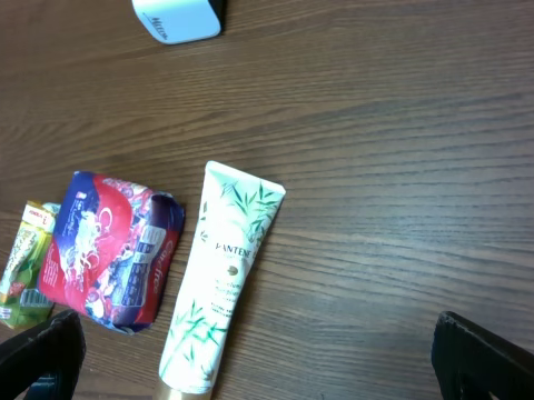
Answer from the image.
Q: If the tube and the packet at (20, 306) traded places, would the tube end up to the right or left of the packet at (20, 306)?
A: left
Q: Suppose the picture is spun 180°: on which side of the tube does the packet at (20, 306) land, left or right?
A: right
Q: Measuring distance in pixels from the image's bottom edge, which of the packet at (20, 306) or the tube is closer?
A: the packet
